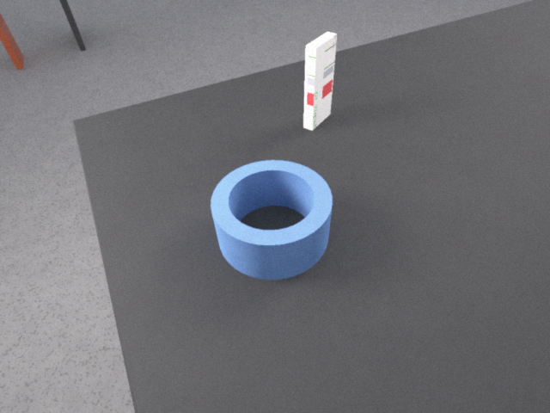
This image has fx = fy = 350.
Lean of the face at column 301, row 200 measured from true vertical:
0°
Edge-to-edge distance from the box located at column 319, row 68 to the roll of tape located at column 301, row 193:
13.0 centimetres
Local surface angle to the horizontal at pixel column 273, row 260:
90°
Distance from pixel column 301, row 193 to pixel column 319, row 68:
16.9 centimetres
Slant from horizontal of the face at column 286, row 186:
90°
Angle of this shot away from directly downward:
45°
